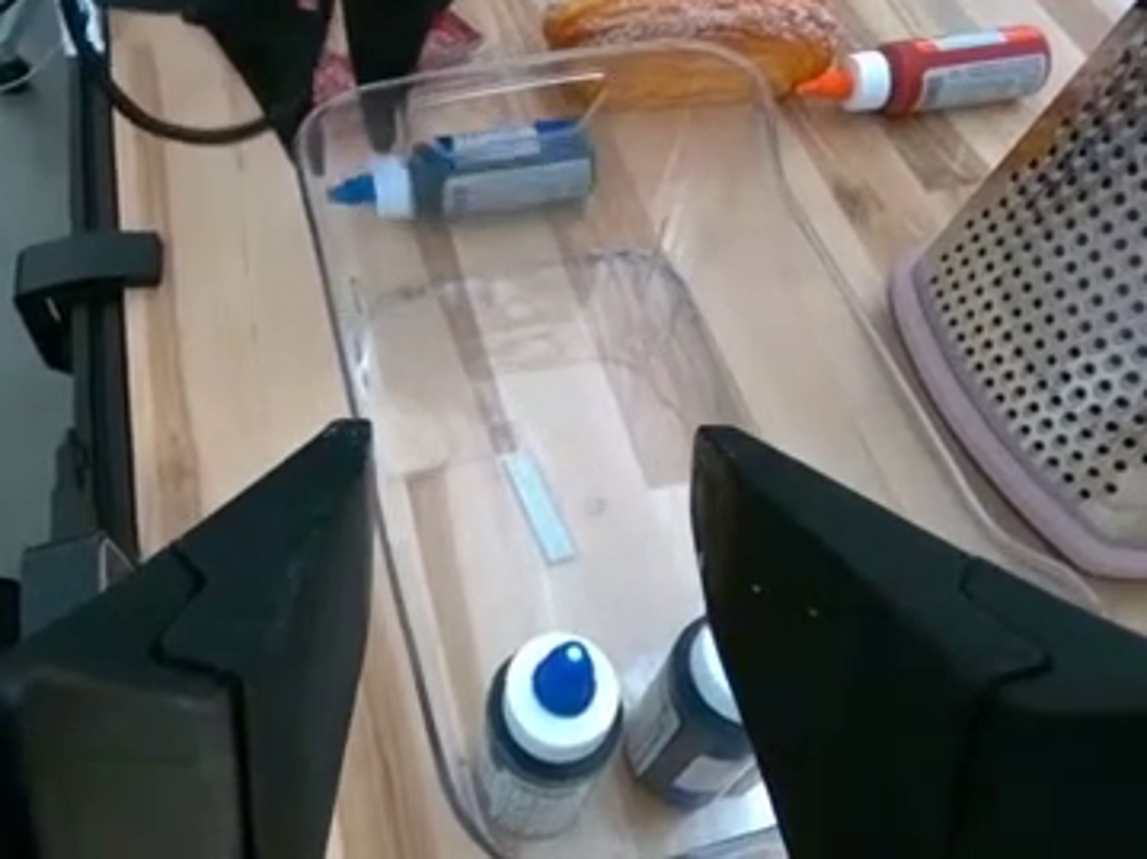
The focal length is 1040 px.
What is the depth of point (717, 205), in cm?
47.4
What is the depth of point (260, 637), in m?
0.06
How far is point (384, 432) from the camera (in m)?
0.40
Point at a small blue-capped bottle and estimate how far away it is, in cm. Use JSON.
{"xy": [554, 694], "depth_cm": 24.8}
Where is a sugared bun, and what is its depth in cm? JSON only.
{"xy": [739, 1], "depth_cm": 47.0}
